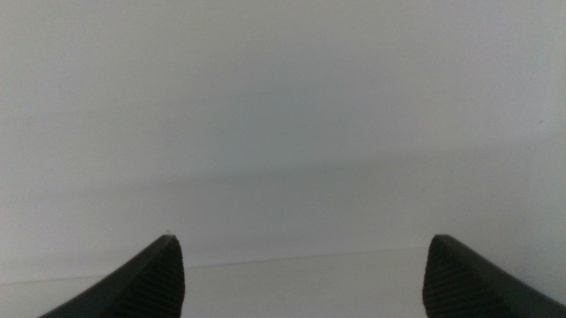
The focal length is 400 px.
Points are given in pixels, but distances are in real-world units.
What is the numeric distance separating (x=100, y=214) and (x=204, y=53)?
0.316 metres

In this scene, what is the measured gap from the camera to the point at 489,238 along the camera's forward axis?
0.663 meters

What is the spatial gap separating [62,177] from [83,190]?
3.7cm

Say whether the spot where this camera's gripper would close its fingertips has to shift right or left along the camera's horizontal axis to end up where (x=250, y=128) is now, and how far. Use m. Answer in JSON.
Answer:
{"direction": "left", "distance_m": 0.046}

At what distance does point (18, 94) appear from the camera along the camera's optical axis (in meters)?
0.572

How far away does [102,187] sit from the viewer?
0.629m

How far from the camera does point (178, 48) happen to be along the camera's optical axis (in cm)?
54.6

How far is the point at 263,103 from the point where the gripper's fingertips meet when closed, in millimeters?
471

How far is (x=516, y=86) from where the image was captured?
1.845 feet

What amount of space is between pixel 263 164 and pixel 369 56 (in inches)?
8.62

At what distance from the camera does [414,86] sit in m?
0.564

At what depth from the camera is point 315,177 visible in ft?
2.040

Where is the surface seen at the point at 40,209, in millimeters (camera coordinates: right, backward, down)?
(-382, -647, 79)

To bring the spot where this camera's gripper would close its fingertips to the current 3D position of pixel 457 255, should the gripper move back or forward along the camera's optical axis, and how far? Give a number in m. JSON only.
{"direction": "back", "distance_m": 0.018}

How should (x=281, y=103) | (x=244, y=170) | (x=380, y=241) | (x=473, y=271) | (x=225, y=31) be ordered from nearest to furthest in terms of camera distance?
(x=473, y=271) → (x=225, y=31) → (x=281, y=103) → (x=244, y=170) → (x=380, y=241)

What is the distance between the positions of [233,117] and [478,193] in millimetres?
397

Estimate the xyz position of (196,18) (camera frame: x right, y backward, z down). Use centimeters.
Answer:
(-10.6, -53.1, -18.8)

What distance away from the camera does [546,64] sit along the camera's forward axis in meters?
0.550

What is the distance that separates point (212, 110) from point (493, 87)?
399 millimetres

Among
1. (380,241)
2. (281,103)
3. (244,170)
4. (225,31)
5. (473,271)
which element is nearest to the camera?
(473,271)

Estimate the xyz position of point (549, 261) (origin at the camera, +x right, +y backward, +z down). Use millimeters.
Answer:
(422, -619, 155)

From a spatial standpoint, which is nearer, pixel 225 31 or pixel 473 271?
pixel 473 271

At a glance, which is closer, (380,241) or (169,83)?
(169,83)

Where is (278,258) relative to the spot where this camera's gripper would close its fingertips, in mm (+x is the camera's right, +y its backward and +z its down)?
(-6, -566, 135)

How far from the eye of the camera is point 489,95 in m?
0.568

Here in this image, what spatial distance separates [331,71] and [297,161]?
142 millimetres

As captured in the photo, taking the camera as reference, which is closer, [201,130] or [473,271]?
[473,271]
